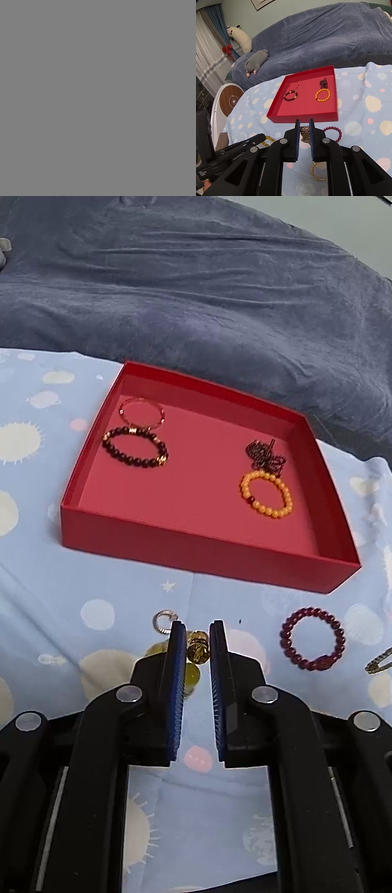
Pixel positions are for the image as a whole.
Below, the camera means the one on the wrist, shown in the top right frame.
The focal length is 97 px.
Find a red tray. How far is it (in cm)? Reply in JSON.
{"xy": [304, 117], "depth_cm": 27.7}
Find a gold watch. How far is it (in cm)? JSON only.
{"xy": [305, 131], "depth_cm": 11.6}
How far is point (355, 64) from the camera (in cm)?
41.7
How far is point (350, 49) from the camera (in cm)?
75.4
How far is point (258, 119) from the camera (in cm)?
40.2
